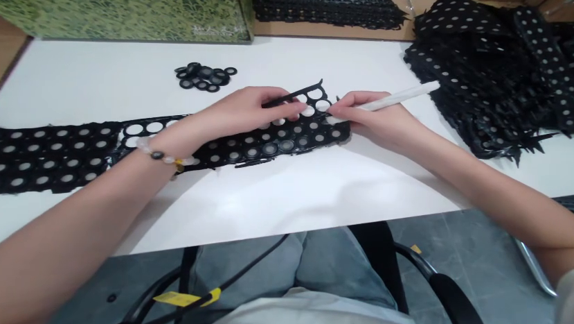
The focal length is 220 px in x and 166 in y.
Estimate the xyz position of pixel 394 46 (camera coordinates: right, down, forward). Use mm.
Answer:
(203, -292, 359)

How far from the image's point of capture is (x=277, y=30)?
1.177ft

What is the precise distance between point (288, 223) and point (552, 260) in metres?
0.29

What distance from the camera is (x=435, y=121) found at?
31.3 cm

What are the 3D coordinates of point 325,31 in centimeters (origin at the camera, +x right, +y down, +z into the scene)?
(6.9, -32.1, 36.1)

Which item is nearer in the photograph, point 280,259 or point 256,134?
point 256,134

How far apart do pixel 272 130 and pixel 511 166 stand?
1.197 feet

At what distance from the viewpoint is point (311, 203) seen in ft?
0.93

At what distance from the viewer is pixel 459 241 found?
3.214ft

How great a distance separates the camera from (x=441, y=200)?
0.28m

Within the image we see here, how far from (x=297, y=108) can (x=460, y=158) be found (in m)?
0.20

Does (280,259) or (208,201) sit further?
(280,259)

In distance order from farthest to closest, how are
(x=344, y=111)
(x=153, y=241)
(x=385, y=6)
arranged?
(x=385, y=6) > (x=153, y=241) > (x=344, y=111)

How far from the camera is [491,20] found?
0.26 m

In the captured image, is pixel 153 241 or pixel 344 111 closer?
pixel 344 111

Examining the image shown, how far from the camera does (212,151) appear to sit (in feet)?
1.00

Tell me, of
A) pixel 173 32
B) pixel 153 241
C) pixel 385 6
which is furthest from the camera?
pixel 385 6

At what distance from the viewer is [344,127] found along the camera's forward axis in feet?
0.90

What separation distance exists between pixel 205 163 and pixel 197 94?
13.7 centimetres

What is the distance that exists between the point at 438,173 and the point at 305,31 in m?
0.39

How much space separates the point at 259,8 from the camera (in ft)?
1.22

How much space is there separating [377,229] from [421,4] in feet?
2.32

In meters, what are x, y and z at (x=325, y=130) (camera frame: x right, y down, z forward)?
(0.051, -0.054, 0.280)
